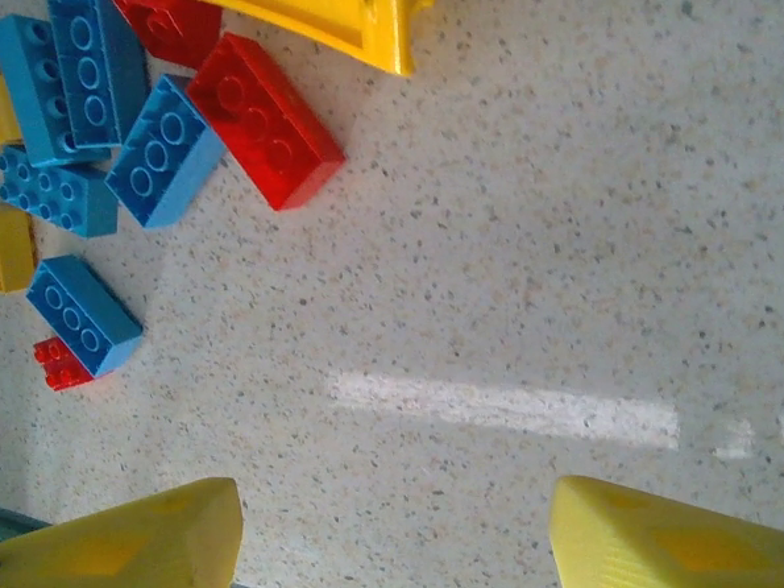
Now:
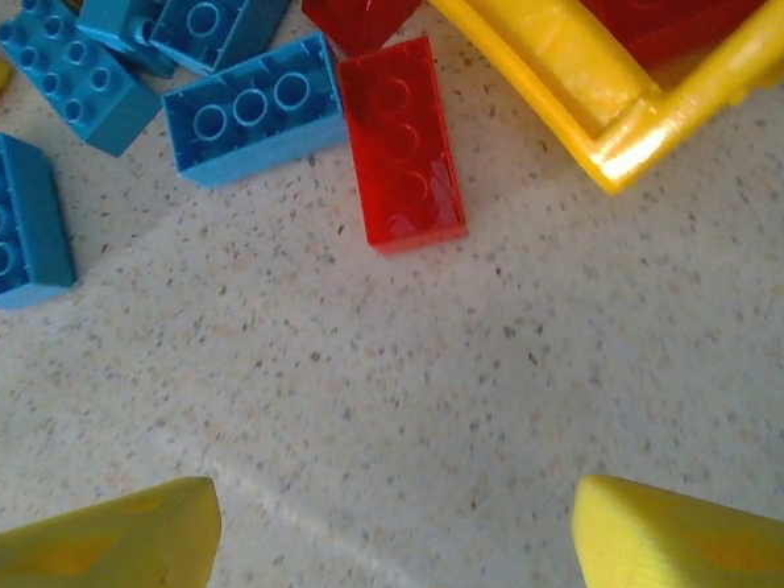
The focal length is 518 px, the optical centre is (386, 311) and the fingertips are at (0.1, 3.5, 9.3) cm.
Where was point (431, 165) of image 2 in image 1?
[282, 128]
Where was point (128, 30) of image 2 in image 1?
[59, 149]
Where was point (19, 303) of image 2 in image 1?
[121, 359]
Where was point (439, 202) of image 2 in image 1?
[303, 151]
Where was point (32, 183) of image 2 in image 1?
[80, 280]
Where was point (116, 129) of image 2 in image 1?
[100, 215]
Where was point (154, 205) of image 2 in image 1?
[154, 252]
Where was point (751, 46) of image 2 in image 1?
out of view
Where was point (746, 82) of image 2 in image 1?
out of view
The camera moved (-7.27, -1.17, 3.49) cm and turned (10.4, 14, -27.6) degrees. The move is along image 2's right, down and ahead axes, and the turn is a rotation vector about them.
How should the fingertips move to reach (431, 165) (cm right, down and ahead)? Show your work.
Match in image 1: (282, 128)
Lens distortion: small
Without the rotation = (282, 128) rotated by (-10.4, -14, 27.6) degrees = (234, 161)
Parallax in x = 234 - 431 = -197 px
Pixels from centre = 234 - 386 = -152 px
Depth = (focal length * move right - pixels from centre * move ahead) / parallax = (518 * (-7.27) - (-152) * 3.49) / (-197) = (-3765.86 - (-530.48)) / (-197) = -3235.38 / (-197) = 16.4 cm
Right of the camera = (x - centre x) * depth / focal length = (431 - 386) * 16.4 / 518 = 1.4 cm
Down from the camera = (y - centre y) * depth / focal length = (165 - 311) * 16.4 / 518 = -4.6 cm
Offset = (right, down, depth) - fingertips = (1.4, -4.6, 16.4) - (0.1, 3.5, 9.3) = (1.3, -8.1, 7.1) cm
Is that point where the fingertips would close? no
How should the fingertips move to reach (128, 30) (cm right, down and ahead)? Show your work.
Match in image 1: (59, 149)
Lens distortion: small
Without the rotation = (59, 149) rotated by (-10.4, -14, 27.6) degrees = (-2, 49)
Parallax in x = -2 - 128 = -130 px
Pixels from centre = -2 - 386 = -388 px
Depth = (focal length * move right - pixels from centre * move ahead) / parallax = (518 * (-7.27) - (-388) * 3.49) / (-130) = (-3765.86 - (-1354.12)) / (-130) = -2411.74 / (-130) = 18.6 cm
Right of the camera: about -9.4 cm
Down from the camera: about -10.2 cm
Offset = (right, down, depth) - fingertips = (-9.4, -10.2, 18.6) - (0.1, 3.5, 9.3) = (-9.5, -13.7, 9.3) cm
Is that point where the fingertips would close? no
